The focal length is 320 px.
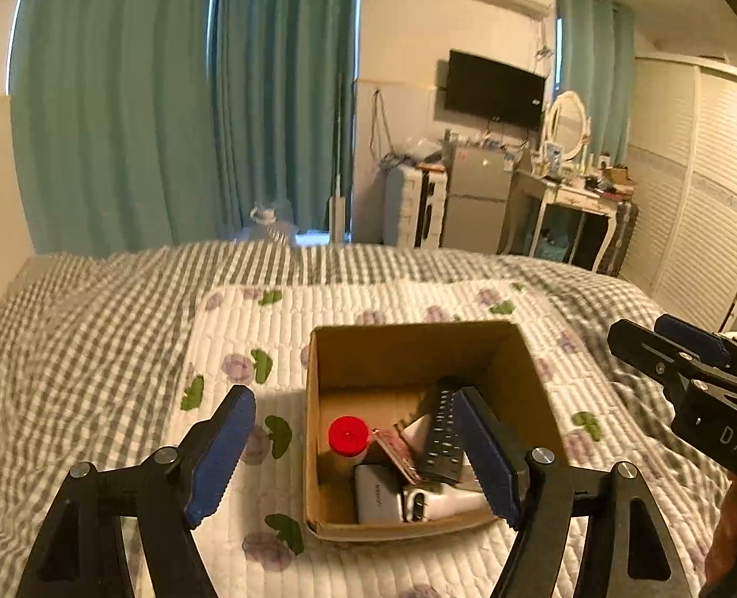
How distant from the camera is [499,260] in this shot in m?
0.63

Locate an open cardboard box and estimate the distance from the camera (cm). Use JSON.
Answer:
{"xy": [516, 384], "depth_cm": 31.4}

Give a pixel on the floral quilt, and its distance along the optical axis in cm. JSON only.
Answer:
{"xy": [365, 304], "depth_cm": 48.2}

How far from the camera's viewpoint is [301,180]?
2044mm

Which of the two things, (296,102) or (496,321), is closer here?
(496,321)

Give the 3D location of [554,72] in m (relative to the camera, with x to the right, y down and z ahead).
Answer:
(1.363, -1.634, 1.611)

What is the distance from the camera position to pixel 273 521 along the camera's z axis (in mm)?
239

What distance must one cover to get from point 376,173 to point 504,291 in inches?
68.17

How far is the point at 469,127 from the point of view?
185.8 cm

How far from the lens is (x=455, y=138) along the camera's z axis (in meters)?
1.74

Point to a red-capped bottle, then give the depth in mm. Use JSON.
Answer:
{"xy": [347, 435], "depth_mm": 259}

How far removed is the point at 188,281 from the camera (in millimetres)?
466

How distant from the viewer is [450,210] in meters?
1.79

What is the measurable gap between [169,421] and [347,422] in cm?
18.9

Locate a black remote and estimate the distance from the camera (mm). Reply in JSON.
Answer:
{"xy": [442, 432], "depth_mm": 293}

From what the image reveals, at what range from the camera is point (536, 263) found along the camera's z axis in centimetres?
62.3

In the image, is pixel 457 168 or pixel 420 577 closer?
pixel 420 577

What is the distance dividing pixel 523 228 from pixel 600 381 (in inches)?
78.24

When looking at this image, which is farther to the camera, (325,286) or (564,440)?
(325,286)

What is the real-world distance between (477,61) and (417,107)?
0.54 meters

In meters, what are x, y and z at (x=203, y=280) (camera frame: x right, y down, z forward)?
(-0.263, -0.031, 0.471)

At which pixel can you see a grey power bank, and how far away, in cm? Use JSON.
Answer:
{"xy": [377, 493], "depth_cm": 24.9}
